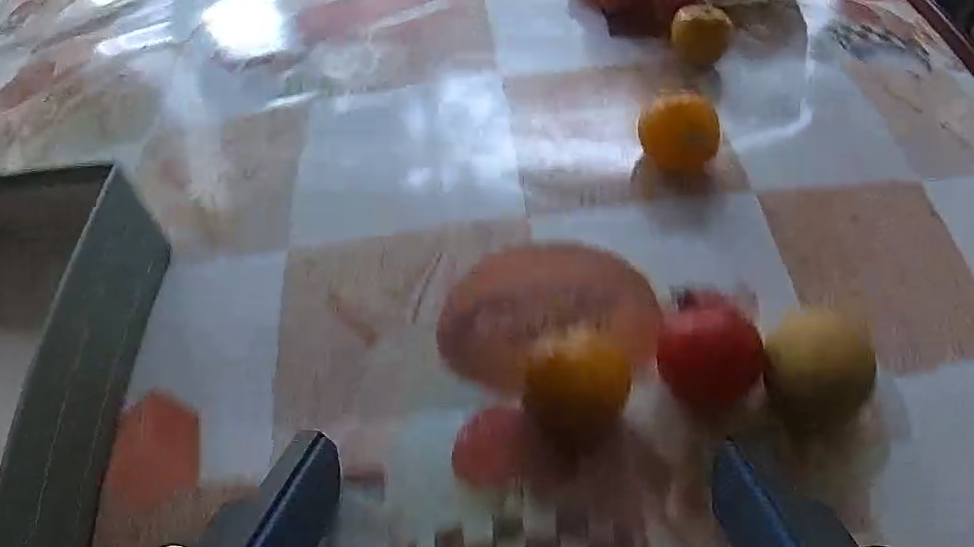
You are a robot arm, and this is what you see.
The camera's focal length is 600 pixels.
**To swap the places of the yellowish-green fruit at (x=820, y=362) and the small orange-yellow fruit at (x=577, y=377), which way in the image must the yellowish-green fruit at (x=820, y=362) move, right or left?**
Left

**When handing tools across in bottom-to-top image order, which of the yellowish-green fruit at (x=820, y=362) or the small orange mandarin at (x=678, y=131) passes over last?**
The small orange mandarin

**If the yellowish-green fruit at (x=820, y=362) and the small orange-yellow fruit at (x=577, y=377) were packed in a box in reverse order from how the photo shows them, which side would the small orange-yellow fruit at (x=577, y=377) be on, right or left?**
Right

